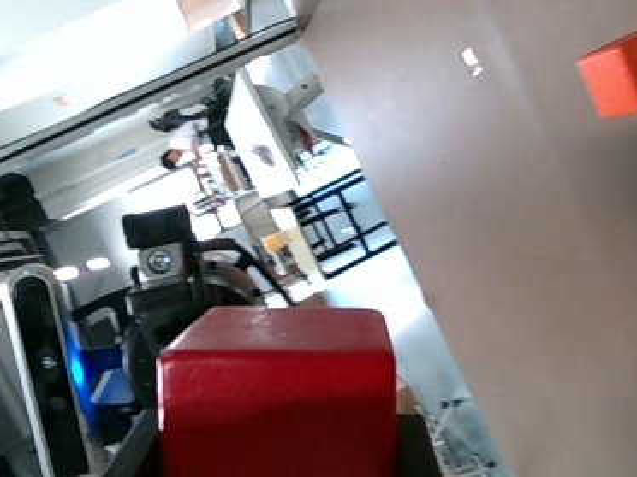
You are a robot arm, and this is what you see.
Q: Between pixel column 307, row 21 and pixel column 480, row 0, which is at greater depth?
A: pixel column 307, row 21
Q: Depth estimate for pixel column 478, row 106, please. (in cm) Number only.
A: 78
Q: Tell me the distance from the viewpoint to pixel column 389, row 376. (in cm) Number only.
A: 14
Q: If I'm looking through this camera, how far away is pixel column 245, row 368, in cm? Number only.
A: 14
